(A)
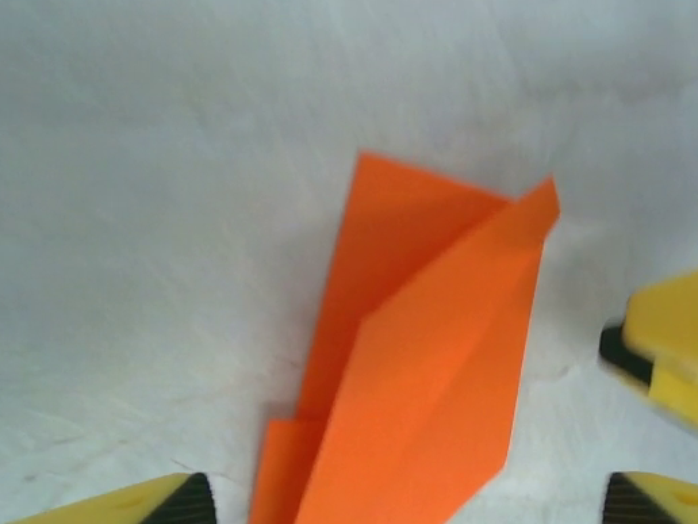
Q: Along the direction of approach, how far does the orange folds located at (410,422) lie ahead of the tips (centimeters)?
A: 8.3 cm
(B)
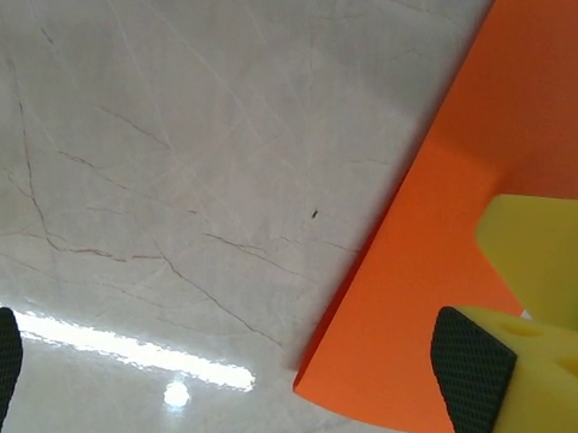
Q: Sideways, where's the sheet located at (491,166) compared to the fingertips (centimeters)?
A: 11.0 cm to the right
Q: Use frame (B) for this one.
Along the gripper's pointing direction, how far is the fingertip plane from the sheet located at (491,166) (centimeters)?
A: 10.1 cm
